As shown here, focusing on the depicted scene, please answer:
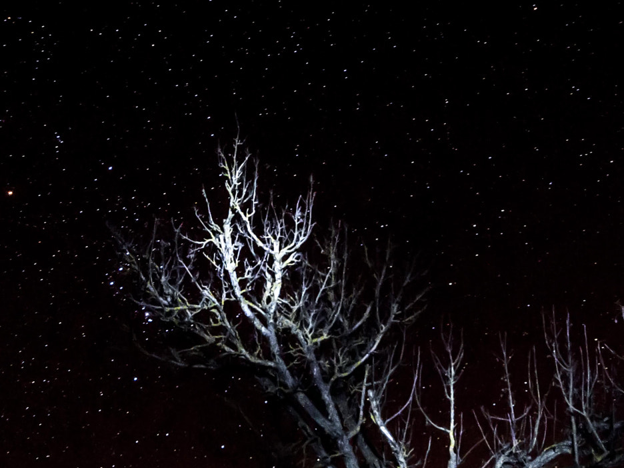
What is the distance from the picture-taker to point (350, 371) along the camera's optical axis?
464 inches

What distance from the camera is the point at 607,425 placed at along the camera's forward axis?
11036 mm

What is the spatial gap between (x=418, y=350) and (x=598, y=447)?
356cm

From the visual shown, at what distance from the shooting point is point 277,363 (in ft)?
38.8

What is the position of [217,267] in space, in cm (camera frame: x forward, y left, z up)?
(1269, 165, -65)

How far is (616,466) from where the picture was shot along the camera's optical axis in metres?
11.0

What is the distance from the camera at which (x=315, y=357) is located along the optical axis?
12.0m

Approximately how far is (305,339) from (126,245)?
12.1ft

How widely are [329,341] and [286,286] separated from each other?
127cm

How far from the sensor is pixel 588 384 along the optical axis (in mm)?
11111

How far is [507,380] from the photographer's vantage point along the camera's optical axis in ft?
36.9

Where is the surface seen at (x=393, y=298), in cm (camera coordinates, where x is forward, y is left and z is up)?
(1301, -151, -123)

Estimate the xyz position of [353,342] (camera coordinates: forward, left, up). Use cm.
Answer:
(1247, -72, -197)

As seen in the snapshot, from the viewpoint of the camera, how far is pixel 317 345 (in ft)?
41.8

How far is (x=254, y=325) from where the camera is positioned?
12129 millimetres
